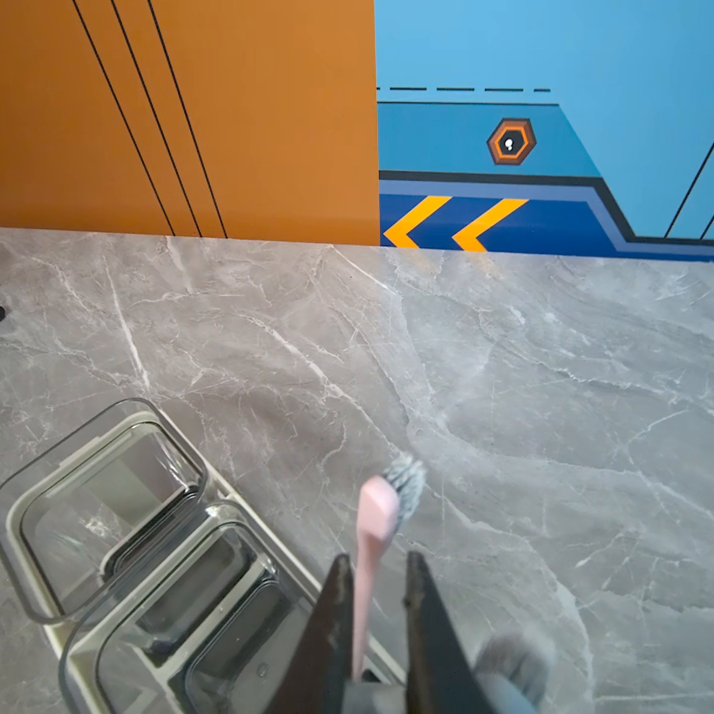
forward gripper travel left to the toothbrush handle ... 0.8 centimetres
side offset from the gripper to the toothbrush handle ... 0.2 centimetres to the left
